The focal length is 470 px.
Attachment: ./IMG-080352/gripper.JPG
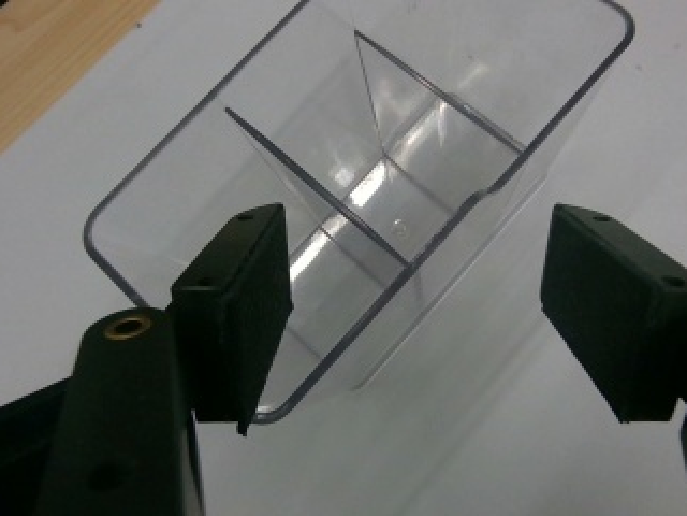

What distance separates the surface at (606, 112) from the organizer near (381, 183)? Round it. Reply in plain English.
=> Straight-line distance, the surface at (606, 112) to the organizer near (381, 183): 10 cm.
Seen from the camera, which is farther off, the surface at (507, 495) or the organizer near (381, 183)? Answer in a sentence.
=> Of the surface at (507, 495) and the organizer near (381, 183), the one with the larger depth is the organizer near (381, 183).
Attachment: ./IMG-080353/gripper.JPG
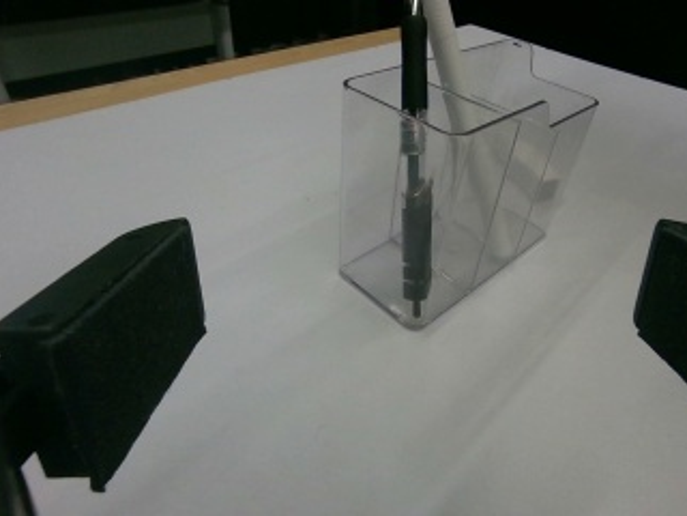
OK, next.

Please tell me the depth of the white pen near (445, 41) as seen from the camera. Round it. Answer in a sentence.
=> As far as I can tell, the white pen near (445, 41) is 21 cm from the camera.
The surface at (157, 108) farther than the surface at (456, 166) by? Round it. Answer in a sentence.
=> The offset in depth of the surface at (157, 108) relative to the surface at (456, 166) is 23 cm.
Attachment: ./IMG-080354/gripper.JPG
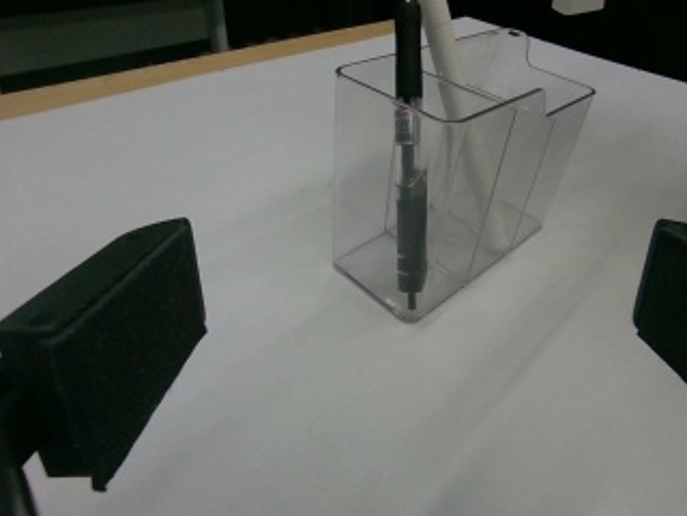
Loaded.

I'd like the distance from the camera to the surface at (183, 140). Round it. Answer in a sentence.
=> From the viewpoint of this photo, the surface at (183, 140) is 34 cm away.
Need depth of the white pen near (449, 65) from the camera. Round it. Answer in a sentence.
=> The depth of the white pen near (449, 65) is 22 cm.
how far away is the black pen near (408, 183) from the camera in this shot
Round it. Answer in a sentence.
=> Measured from the camera, the black pen near (408, 183) is 18 cm away.
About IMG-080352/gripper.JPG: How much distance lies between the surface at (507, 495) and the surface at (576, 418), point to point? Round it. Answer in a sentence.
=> A straight line from the surface at (507, 495) to the surface at (576, 418) would be 4 cm long.
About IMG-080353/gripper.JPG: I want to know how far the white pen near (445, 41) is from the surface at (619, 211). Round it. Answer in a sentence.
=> The white pen near (445, 41) and the surface at (619, 211) are 19 cm apart.
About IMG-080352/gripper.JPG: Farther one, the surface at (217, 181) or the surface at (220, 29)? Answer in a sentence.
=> Comparing how far the surface at (217, 181) and the surface at (220, 29) are from the camera, the farther is the surface at (220, 29).
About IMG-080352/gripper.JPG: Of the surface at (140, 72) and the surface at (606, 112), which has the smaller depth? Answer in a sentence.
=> Comparing the surface at (140, 72) and the surface at (606, 112), the smaller distance from the camera belongs to the surface at (606, 112).
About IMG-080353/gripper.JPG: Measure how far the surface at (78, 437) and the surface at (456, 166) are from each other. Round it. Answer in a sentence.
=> The distance from the surface at (78, 437) to the surface at (456, 166) is 14 cm.
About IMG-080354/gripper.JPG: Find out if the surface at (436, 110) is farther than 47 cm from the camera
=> No
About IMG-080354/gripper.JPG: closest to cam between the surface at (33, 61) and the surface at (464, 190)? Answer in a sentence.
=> Comparing the surface at (33, 61) with the surface at (464, 190), the nearer to the camera is the surface at (464, 190).
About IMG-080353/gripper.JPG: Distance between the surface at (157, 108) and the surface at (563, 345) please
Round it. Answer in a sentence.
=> Going straight from the surface at (157, 108) to the surface at (563, 345) covers 36 cm.
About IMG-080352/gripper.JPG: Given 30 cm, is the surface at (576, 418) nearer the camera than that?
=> Yes
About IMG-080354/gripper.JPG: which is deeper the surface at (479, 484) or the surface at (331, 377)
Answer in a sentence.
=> Of the surface at (479, 484) and the surface at (331, 377), the camera is farther from the surface at (331, 377).
